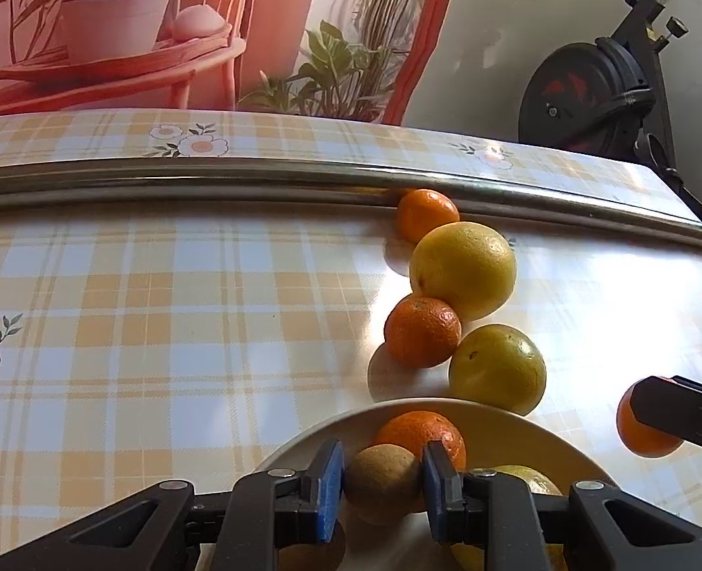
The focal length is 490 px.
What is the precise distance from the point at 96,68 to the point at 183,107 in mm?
159

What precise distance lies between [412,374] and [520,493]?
15.9 cm

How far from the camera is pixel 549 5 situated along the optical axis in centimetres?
127.5

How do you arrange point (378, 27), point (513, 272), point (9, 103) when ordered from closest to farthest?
point (513, 272)
point (9, 103)
point (378, 27)

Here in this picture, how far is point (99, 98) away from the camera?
53.1 centimetres

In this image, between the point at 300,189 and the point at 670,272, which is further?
the point at 670,272

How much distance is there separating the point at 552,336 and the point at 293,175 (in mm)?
192

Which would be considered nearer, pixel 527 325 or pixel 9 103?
pixel 527 325

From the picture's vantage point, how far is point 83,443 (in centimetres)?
17.8

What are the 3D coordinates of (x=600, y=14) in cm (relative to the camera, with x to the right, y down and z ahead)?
(78.9, -91.2, 128.6)

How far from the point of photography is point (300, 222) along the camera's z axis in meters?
0.31

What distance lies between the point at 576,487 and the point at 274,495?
0.205 feet

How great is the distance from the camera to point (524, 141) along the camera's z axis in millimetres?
1407

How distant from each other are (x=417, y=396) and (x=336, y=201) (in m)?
0.15

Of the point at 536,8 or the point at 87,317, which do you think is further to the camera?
the point at 536,8

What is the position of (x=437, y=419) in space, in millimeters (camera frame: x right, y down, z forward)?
(33, 52, 184)

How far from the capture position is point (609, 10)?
127.0 centimetres

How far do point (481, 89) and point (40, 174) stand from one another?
1468 mm

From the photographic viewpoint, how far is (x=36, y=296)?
0.735ft

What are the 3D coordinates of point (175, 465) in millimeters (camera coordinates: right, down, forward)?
(-73, 72, 183)

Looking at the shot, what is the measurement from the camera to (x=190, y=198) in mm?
296

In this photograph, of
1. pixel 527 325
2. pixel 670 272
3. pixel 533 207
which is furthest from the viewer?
pixel 670 272

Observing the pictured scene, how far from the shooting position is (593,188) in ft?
1.58
